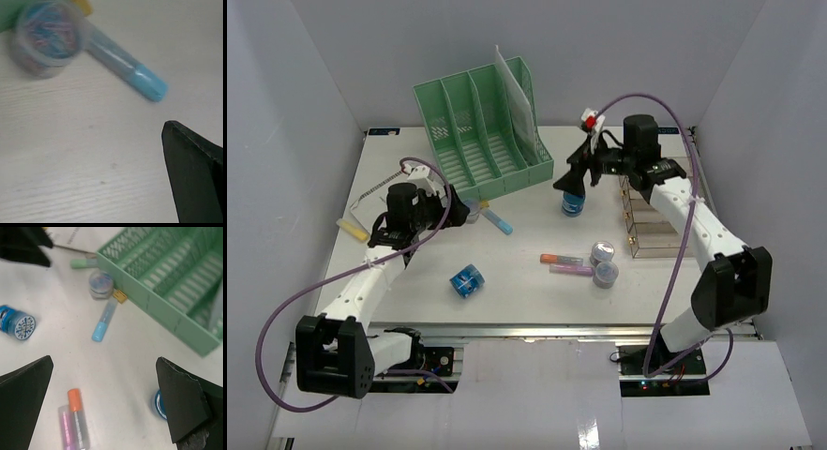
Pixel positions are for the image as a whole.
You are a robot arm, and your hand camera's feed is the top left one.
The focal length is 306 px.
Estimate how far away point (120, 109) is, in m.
0.314
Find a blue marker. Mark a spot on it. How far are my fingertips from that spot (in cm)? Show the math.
Where the fingertips would meet: at (78, 126), depth ~ 14.9 cm
Blue marker: at (127, 63), depth ~ 30.7 cm
Ahead = object depth - fingertip depth = 30.7 - 14.9 = 15.8 cm
Right of the fingertips ~ 4.3 cm
Down from the fingertips ~ -4.6 cm
Straight-line distance = sqrt(ahead**2 + right**2 + down**2) = sqrt(15.8**2 + 4.3**2 + (-4.6)**2) = 17.0 cm
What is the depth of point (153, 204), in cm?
31.4
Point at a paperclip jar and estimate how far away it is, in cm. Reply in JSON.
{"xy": [50, 37], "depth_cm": 25.4}
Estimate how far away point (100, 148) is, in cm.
30.1
